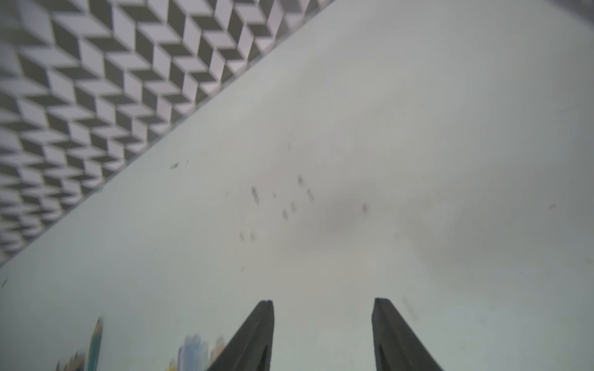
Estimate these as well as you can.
Q: depth from camera for pixel 350,228
Round it.
A: 0.18 m.
Q: Give me the depth of pixel 284,198. Round it.
A: 0.21 m.
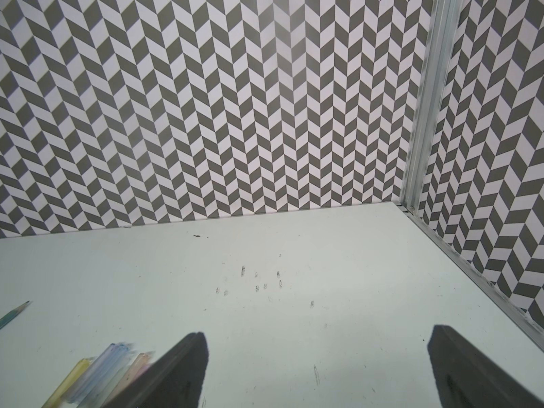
Q: depth from camera for pixel 484,38
Round it.
A: 0.30 m.
Q: Give me the depth of pixel 486,97. Round it.
A: 0.30 m.
